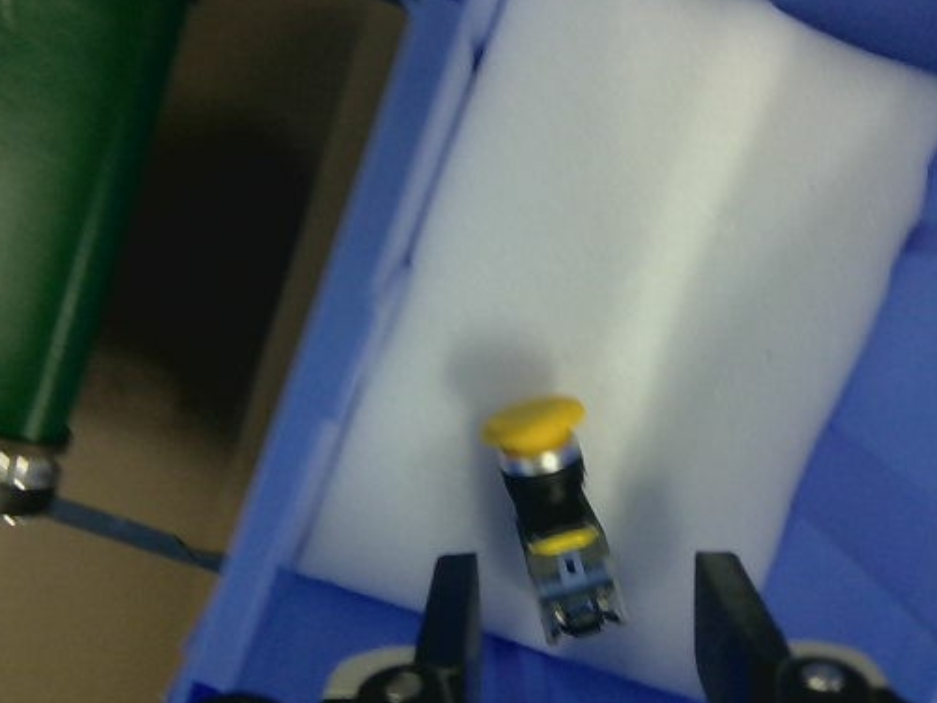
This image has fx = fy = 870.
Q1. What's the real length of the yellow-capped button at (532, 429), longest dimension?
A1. About 1.5 inches, I think.

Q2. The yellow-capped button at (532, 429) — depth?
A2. About 12.0 inches from the camera.

